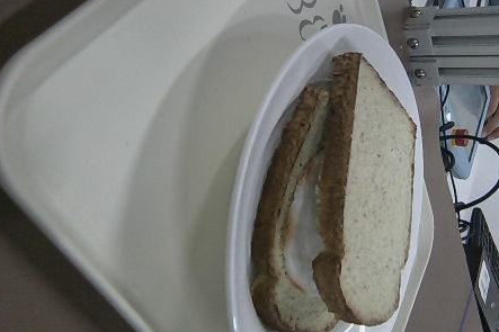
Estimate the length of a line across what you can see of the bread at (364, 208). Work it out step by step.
True size ≈ 13.5 cm
Endpoints: (356, 322), (375, 71)
Size in pixels = √((375 - 356)² + (322 - 71)²) = 252 px
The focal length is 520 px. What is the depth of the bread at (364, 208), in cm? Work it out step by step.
Distance from the camera = focal length · true size / size in pixels = 520 · 13.5 / 252 = 27.9 cm
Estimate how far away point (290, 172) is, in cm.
26.7
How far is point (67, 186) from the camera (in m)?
0.191
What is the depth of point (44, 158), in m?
0.183
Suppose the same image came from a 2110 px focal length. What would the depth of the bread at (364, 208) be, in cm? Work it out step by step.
Distance from the camera = focal length · true size / size in pixels = 2110 · 13.5 / 252 = 113.0 cm
